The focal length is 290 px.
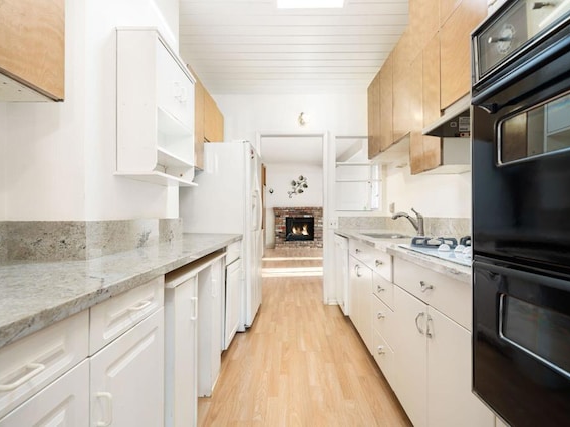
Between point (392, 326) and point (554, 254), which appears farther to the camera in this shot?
point (392, 326)

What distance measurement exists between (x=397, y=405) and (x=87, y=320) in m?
1.62

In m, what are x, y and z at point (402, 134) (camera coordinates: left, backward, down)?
(-0.87, -2.07, -0.58)

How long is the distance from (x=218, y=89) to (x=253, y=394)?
3.06 metres

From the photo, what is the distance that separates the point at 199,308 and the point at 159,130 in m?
1.09

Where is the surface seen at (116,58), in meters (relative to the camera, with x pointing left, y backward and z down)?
(0.76, -1.33, -0.71)

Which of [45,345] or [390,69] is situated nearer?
[45,345]

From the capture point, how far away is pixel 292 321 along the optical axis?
283cm

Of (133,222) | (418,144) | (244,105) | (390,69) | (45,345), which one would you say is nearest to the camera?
(45,345)

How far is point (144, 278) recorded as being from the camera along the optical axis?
851 millimetres

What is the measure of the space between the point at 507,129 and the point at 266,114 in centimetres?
303

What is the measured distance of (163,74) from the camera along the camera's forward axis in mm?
1403

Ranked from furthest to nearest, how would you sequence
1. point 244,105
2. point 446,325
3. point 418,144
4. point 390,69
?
point 244,105
point 390,69
point 418,144
point 446,325

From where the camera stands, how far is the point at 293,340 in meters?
2.40

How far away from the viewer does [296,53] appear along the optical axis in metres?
2.66

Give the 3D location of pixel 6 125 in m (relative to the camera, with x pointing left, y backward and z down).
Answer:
(1.05, -1.12, -0.33)

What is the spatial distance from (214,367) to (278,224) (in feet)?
22.1

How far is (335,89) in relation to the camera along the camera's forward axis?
333cm

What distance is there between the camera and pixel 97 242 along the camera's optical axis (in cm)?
120

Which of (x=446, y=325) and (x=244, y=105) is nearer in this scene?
(x=446, y=325)

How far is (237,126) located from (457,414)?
323 centimetres

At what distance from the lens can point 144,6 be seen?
5.37 ft

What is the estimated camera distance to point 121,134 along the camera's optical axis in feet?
4.35
